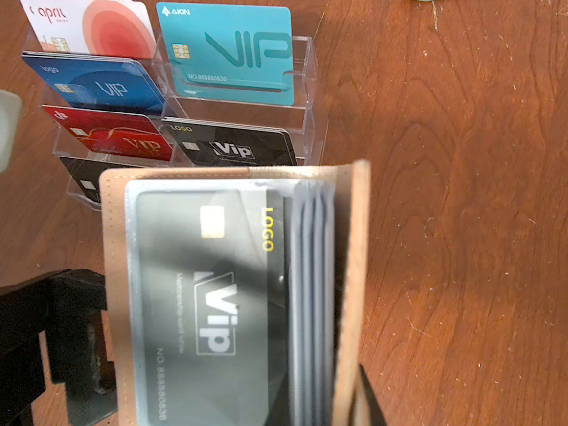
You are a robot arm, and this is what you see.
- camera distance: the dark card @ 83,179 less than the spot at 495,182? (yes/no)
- no
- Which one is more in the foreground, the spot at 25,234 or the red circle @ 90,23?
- the red circle @ 90,23
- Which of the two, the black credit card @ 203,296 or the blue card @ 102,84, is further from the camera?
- the blue card
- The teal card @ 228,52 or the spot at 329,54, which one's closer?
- the teal card @ 228,52
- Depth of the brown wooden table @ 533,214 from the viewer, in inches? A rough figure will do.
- 9 in
